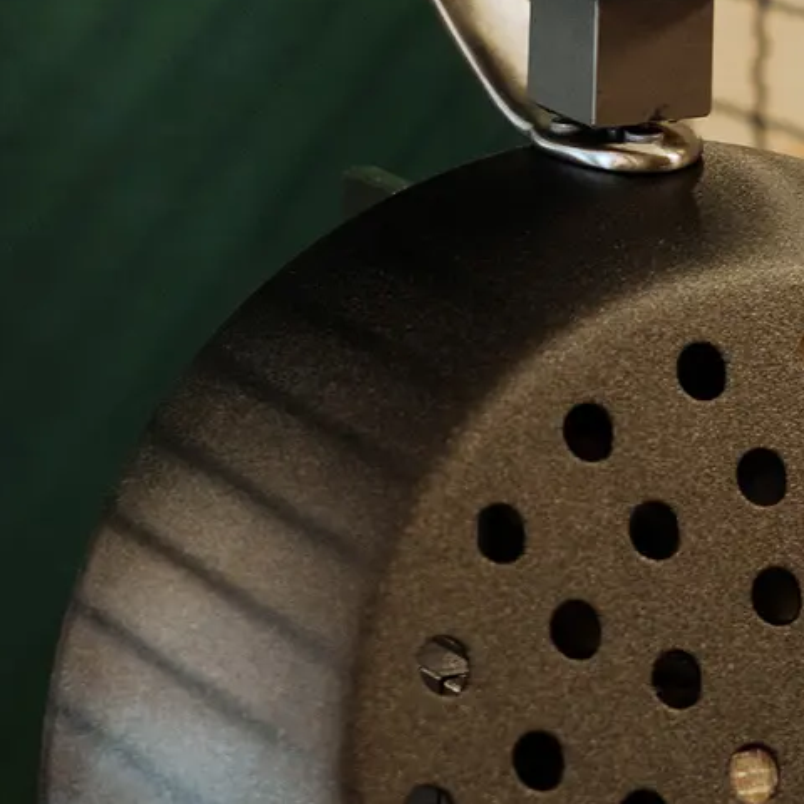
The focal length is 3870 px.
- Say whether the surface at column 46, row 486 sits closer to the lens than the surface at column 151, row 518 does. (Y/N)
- N
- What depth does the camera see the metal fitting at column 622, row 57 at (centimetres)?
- 61.5 cm
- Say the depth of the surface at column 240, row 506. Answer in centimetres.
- 60.5 cm
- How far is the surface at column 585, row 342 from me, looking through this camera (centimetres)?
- 60.0 cm
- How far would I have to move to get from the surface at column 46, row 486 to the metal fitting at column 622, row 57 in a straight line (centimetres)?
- 26.4 cm
